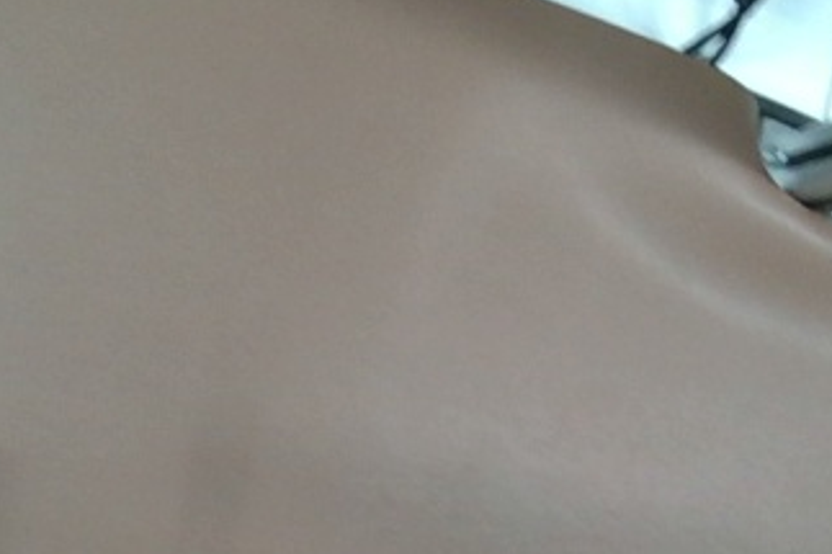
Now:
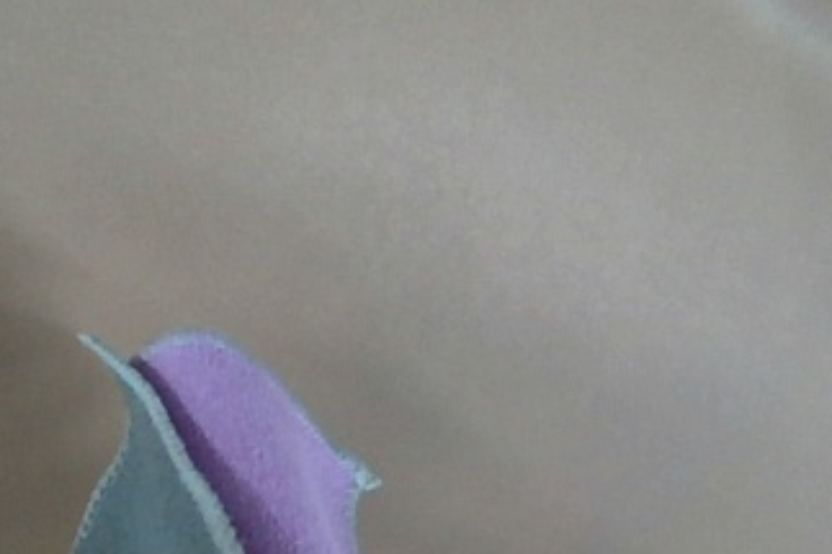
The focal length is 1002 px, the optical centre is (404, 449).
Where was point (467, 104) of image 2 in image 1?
[621, 482]
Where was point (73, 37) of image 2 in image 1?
[327, 525]
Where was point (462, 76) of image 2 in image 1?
[611, 462]
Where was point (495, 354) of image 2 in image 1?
out of view
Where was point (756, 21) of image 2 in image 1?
[825, 351]
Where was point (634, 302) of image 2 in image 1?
out of view
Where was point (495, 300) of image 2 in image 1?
out of view
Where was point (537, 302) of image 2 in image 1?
out of view
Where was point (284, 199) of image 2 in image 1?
out of view
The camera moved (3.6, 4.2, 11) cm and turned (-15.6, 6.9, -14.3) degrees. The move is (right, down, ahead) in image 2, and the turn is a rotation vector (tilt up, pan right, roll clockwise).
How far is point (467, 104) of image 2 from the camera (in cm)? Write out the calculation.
Same point in image 1: (621, 482)
Lens distortion: small
Corrected for the turn = (621, 482) rotated by (15.6, -6.9, 14.3) degrees = (520, 248)
Parallax in y = 248 - 104 = 144 px
Pixels from centre = 248 - 449 = -201 px
Depth = (focal length * move down - pixels from centre * move ahead) / parallax = (1002 * 4.2 - (-201) * 11) / 144 = (4208.4 - (-2211)) / 144 = 6419.4 / 144 = 44.6 cm
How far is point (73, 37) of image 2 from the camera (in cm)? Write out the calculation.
Same point in image 1: (327, 525)
Lens distortion: small
Corrected for the turn = (327, 525) rotated by (15.6, -6.9, 14.3) degrees = (219, 213)
Parallax in y = 213 - 37 = 176 px
Pixels from centre = 213 - 449 = -236 px
Depth = (focal length * move down - pixels from centre * move ahead) / parallax = (1002 * 4.2 - (-236) * 11) / 176 = (4208.4 - (-2596)) / 176 = 6804.4 / 176 = 38.7 cm
